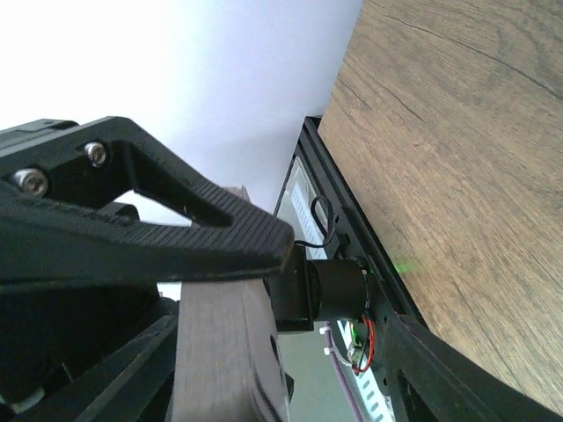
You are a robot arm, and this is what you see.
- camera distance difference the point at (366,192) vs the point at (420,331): 11.9 inches
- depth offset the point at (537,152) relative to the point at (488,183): -1.2 inches
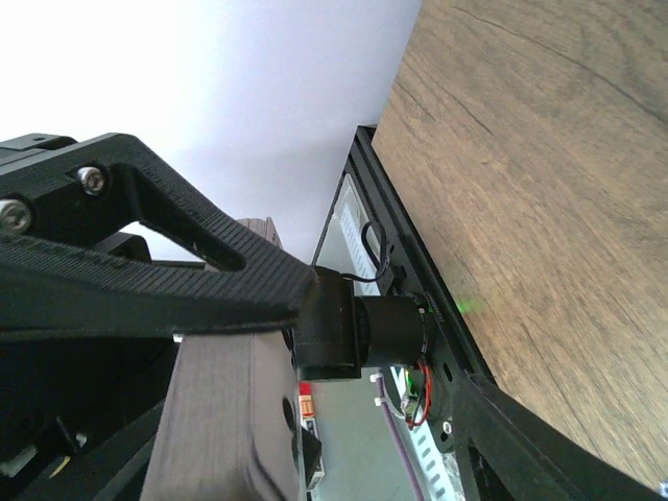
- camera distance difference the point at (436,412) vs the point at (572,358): 4.2 inches
